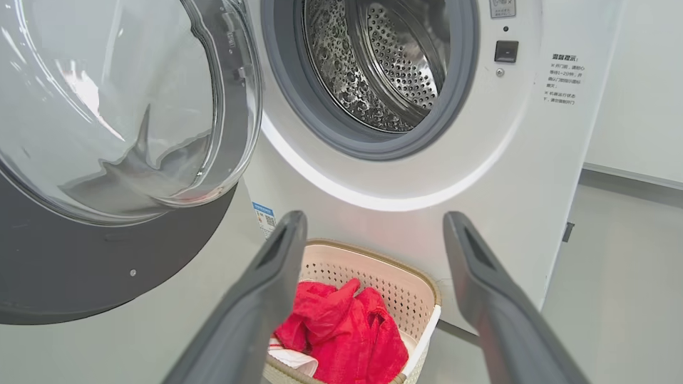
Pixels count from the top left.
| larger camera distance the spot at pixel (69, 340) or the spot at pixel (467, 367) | The spot at pixel (69, 340) |
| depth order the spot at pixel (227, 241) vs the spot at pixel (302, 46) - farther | The spot at pixel (227, 241) |
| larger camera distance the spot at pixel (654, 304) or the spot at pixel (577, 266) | The spot at pixel (577, 266) |
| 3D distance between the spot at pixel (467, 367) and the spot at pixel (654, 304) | 39.1 centimetres |
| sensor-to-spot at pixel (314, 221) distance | 64.9 centimetres |
